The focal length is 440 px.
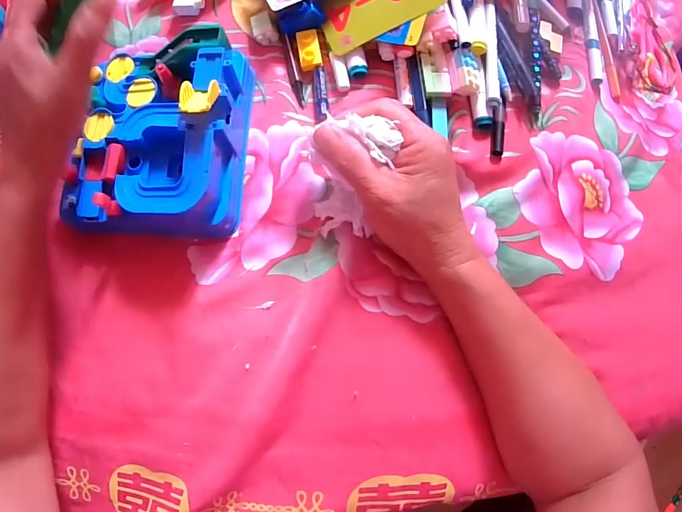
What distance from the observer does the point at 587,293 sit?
292mm

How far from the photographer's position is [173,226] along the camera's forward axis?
0.917 feet

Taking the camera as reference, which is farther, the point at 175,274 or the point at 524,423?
the point at 175,274

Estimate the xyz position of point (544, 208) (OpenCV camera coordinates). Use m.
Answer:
(0.148, -0.032, 0.295)

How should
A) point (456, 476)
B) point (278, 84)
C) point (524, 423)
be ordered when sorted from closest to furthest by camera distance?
1. point (524, 423)
2. point (456, 476)
3. point (278, 84)

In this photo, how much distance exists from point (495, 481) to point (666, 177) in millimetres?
285

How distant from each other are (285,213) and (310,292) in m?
0.059

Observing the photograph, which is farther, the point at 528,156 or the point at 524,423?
the point at 528,156

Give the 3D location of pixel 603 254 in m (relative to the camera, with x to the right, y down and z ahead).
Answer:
(0.200, 0.002, 0.293)

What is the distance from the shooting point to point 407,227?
0.253 m

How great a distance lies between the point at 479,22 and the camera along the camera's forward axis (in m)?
0.294

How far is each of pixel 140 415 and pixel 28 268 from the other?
0.129 metres

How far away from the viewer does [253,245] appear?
293 mm

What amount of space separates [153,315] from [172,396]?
5.7cm

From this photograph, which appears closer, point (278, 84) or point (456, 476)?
point (456, 476)

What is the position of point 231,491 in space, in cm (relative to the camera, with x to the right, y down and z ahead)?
(-7.1, 16.1, 26.2)

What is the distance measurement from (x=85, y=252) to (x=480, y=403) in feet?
0.987

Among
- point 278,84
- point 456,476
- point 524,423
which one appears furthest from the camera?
point 278,84

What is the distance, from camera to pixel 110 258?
0.940 ft

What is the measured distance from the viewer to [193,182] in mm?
244

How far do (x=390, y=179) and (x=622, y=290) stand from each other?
0.206m

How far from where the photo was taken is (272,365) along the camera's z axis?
26.9 centimetres

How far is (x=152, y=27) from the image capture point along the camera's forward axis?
0.314m
